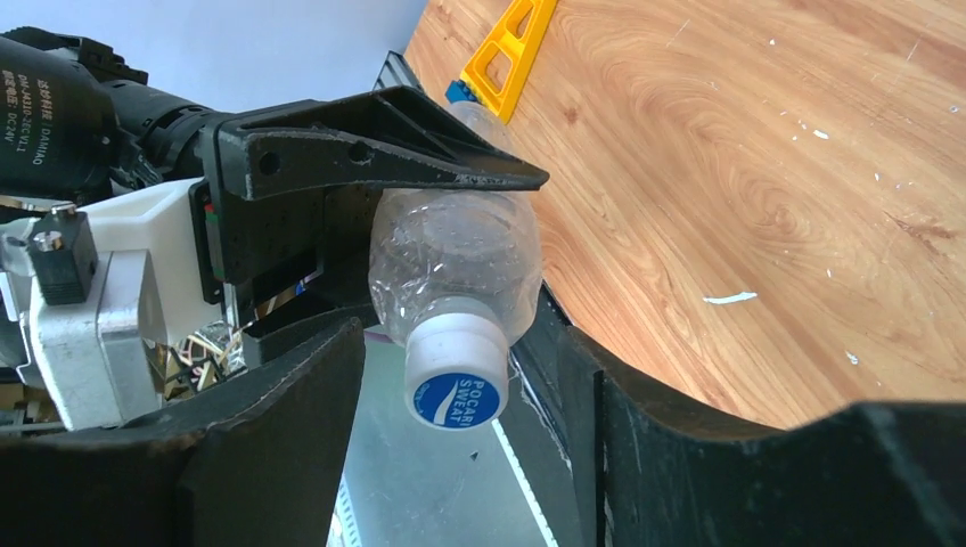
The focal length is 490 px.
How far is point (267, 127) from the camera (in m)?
0.156
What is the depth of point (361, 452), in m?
0.674
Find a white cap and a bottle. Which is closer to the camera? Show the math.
White cap: at (457, 347), depth ≈ 13.3 cm
Bottle: at (453, 253), depth ≈ 16.0 cm
Compare the depths: 13.3 < 16.0
Answer: white cap
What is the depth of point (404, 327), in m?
0.165
